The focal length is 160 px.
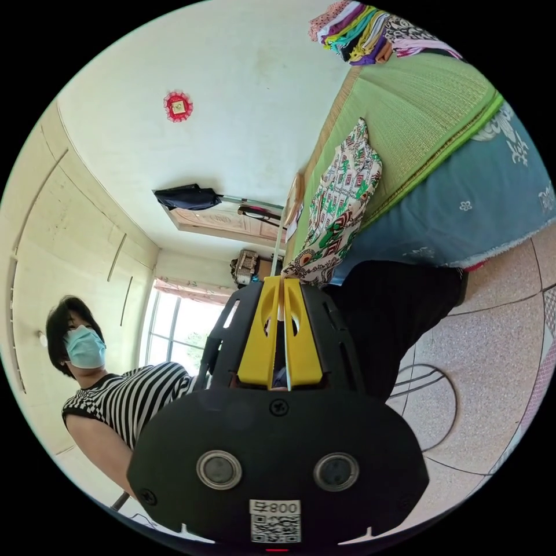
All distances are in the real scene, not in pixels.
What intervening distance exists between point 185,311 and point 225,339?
3832 millimetres

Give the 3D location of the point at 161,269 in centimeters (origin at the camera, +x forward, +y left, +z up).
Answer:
(295.9, 258.2, 29.8)

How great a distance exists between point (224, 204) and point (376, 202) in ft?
5.619

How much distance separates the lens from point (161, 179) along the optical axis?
1196 mm

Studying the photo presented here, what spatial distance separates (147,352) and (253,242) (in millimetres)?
3555

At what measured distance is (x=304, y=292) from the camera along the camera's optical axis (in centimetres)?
10.1

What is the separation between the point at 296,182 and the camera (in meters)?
1.049

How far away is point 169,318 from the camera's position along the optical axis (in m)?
3.141

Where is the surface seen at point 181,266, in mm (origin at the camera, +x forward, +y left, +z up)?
(3089, 2114, 355)

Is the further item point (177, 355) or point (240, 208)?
point (177, 355)

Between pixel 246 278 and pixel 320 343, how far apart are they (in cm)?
260.2

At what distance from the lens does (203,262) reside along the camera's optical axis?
320.8cm

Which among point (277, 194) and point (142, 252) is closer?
point (277, 194)

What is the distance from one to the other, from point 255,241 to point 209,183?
3.930 feet

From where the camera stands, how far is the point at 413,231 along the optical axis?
238mm

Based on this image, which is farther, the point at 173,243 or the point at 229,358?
the point at 173,243

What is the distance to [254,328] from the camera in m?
0.078

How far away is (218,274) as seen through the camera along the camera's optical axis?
3.224 meters

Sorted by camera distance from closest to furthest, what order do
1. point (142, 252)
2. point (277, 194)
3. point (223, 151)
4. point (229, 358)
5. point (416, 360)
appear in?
point (229, 358), point (416, 360), point (223, 151), point (277, 194), point (142, 252)

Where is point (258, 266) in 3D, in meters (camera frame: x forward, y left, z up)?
(2.686, 0.364, 0.269)

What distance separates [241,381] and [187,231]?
9.116 ft

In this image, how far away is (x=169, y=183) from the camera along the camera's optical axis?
126.3cm

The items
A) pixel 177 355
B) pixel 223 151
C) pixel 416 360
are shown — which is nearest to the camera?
pixel 416 360
